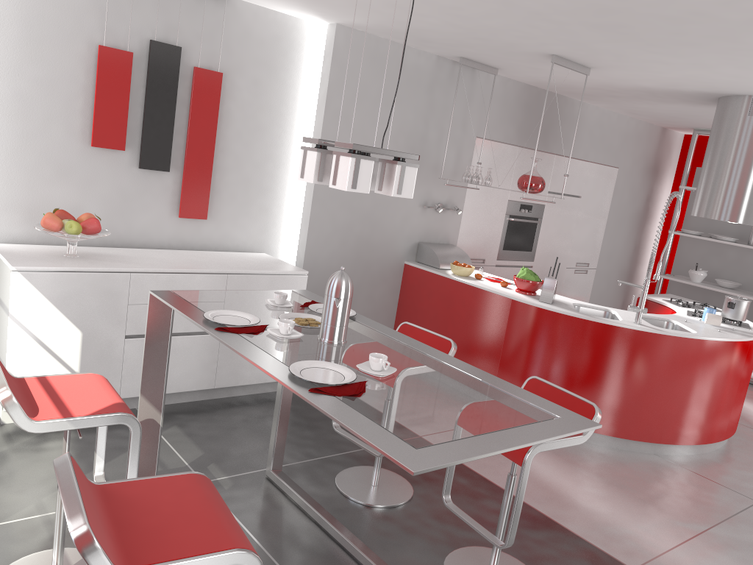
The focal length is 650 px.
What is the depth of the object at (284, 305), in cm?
287.8
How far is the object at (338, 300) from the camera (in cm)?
246.7
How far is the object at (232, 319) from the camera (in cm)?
251.4
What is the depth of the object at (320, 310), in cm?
289.1
